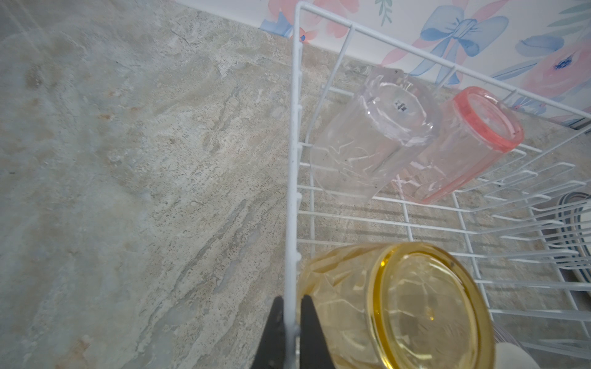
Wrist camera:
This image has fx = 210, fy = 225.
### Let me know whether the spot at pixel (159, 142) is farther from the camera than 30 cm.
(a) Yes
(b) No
b

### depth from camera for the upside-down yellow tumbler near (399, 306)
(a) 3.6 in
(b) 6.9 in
a

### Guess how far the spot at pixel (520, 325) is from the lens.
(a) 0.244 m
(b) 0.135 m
a

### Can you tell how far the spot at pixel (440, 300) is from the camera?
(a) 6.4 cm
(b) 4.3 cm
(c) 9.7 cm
c

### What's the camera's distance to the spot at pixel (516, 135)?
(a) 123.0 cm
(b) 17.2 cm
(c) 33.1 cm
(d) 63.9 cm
b

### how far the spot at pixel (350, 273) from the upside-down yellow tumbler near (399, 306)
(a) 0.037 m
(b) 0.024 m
b

